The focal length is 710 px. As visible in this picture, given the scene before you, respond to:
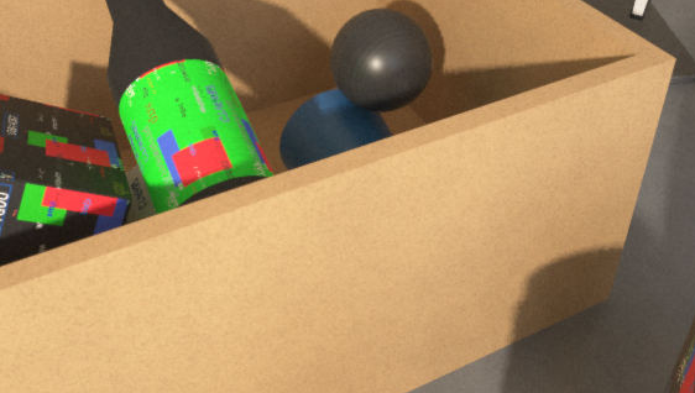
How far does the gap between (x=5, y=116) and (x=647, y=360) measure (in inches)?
14.55

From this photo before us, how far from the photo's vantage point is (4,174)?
30.2 centimetres

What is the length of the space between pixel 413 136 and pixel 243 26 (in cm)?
29.6

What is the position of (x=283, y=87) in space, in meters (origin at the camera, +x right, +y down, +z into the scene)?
(-0.053, -0.092, 0.589)

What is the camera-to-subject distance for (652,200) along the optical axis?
0.49m

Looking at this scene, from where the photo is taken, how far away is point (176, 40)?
36.4cm

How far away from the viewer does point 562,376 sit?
1.293ft

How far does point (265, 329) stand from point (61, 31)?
0.29 metres

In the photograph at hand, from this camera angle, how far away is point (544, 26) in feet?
1.25

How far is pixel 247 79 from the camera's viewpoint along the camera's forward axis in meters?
0.57

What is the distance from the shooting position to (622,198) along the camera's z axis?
369 mm

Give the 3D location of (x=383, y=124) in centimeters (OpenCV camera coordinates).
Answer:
(2.4, -4.8, 46.8)

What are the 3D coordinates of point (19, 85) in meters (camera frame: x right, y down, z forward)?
(-0.228, -0.077, 0.494)

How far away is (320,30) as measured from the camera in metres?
0.57

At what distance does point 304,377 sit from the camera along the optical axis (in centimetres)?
34.2
